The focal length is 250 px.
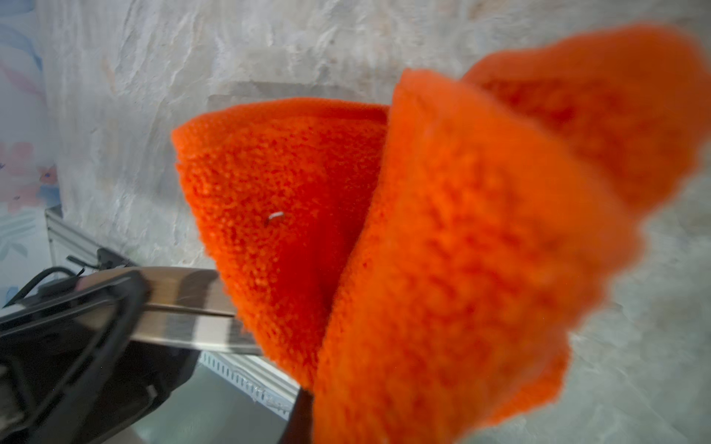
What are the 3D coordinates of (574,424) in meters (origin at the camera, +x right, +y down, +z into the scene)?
(0.248, 0.199, 0.261)

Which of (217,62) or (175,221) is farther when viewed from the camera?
(175,221)

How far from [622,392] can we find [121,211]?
749 mm

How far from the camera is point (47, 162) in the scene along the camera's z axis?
0.543 m

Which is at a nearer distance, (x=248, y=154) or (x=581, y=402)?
(x=248, y=154)

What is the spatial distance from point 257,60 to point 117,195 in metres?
0.382

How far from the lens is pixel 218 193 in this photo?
7.6cm

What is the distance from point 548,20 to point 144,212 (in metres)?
0.596

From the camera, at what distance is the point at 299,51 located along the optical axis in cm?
28.6

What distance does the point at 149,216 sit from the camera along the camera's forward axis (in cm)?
44.6

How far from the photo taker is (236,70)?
12.63 inches

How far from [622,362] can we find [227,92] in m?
0.516

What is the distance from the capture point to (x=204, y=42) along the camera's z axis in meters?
0.330

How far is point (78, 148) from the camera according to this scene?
48.7 centimetres

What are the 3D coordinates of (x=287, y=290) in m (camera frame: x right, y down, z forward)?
(-0.017, 0.021, 0.082)

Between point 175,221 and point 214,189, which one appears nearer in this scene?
point 214,189

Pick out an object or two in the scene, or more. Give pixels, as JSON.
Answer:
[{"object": "case", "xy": [184, 303]}]

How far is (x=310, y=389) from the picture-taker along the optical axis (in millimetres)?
74
